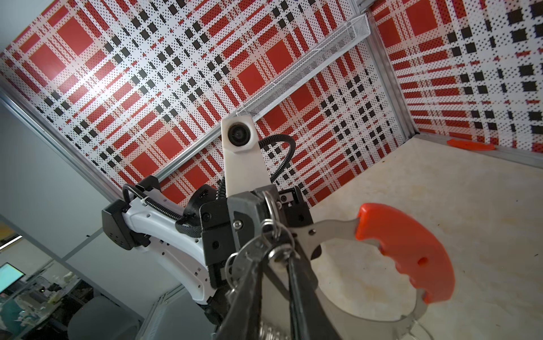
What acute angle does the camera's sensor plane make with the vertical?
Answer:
18 deg
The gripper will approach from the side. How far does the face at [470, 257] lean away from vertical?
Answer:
90 deg
